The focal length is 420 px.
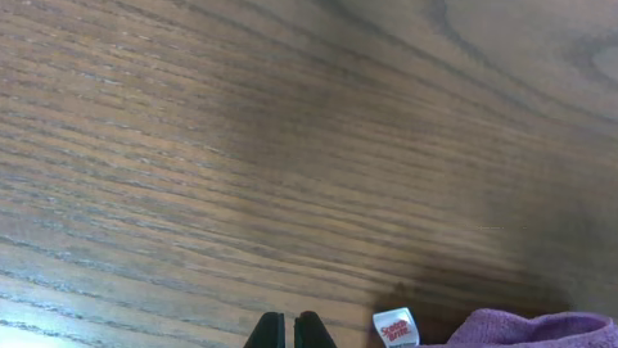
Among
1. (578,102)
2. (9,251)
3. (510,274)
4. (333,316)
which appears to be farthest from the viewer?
(578,102)

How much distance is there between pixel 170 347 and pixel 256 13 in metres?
0.165

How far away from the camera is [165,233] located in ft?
0.616

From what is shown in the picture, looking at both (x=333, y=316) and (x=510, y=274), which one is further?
(x=510, y=274)

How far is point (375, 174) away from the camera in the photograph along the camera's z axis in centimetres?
22.2

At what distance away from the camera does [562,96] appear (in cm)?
26.3

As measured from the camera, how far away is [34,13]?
177 mm

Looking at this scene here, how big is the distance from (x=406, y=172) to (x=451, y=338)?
0.299ft

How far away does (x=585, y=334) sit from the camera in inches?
7.99

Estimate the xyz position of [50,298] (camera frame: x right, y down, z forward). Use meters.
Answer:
(-0.112, 0.054, 0.172)

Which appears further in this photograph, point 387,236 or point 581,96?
point 581,96

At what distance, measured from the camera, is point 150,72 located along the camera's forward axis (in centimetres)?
19.1

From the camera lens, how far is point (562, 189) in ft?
0.849

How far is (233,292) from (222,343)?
0.024 m

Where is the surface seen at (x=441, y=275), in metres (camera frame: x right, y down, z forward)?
(0.072, 0.055, 0.230)

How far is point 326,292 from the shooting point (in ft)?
0.689

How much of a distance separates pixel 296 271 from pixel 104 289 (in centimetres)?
8.9

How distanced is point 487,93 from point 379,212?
9.7 centimetres

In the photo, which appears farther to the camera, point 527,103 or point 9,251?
point 527,103

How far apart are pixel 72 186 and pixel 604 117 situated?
30.7 cm

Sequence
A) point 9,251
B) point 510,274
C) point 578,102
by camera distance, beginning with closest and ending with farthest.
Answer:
1. point 9,251
2. point 510,274
3. point 578,102

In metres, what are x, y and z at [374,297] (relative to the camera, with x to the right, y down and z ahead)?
(0.034, 0.064, 0.217)

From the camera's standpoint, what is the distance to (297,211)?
0.208 meters
